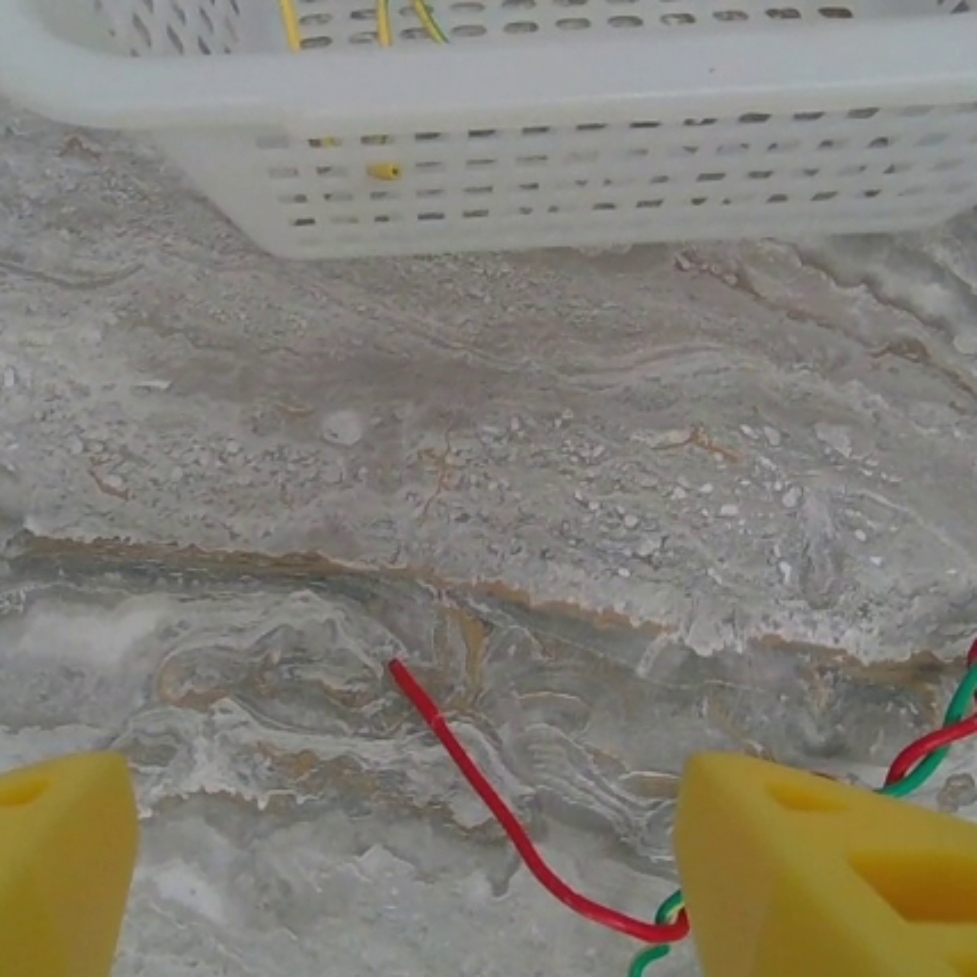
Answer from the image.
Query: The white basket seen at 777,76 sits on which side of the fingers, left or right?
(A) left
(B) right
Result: B
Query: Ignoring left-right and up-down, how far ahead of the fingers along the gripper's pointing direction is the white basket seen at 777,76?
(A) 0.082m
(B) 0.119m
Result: A
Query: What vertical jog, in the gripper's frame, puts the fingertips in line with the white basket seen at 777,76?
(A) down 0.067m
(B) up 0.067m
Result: B
